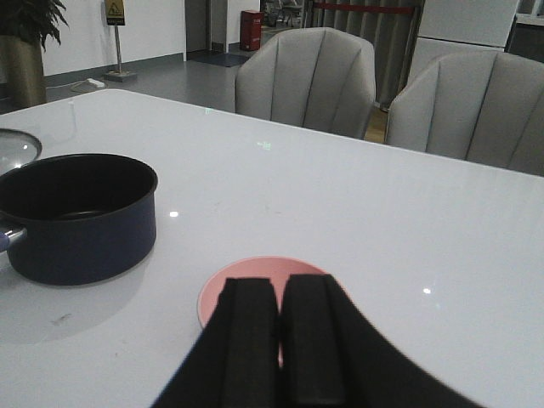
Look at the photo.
* **further back: the surface at (x=117, y=215) or the surface at (x=329, y=49):** The surface at (x=329, y=49)
* **3D dist the surface at (x=43, y=272) to the surface at (x=329, y=49):** 120.3 cm
* **Euclidean the surface at (x=117, y=215)–the surface at (x=314, y=82):** 114.0 cm
